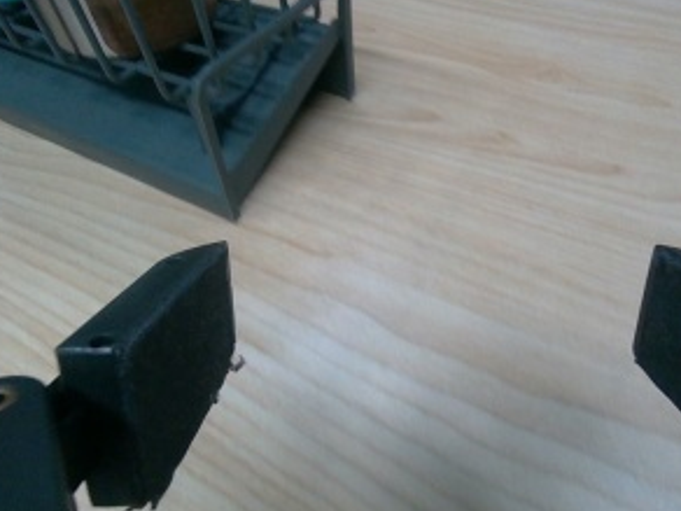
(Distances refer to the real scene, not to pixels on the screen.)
Q: Determine the distance from point <47, 78> to point <453, 470>.
A: 9.6 inches
Q: In three-dimensional space, how far apart are point <323, 281> and point <85, 213>?
A: 4.2 inches
Q: Tell me the distance from the viewpoint to point <85, 213>.
A: 8.4 inches
Q: Along the camera's depth axis, how much farther is point <47, 78> than point <323, 381>?
A: 3.4 inches
